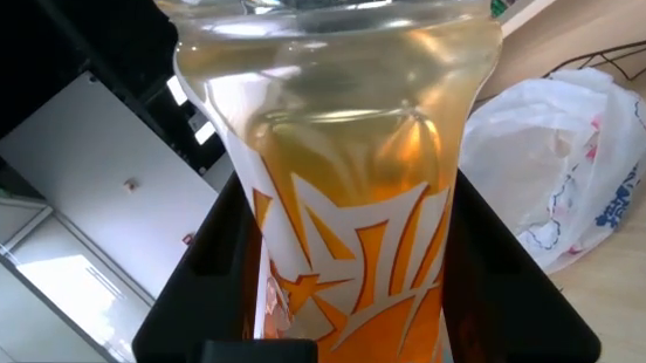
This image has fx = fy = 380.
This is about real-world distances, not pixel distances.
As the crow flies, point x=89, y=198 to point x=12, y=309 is 1.47 m.
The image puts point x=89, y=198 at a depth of 3.92 m.
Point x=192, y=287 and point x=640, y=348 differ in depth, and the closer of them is point x=192, y=287.
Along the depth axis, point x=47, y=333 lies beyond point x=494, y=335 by 2.65 m.
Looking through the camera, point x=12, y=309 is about 2.67 m away.
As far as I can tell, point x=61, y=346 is 2.72 m from the camera.
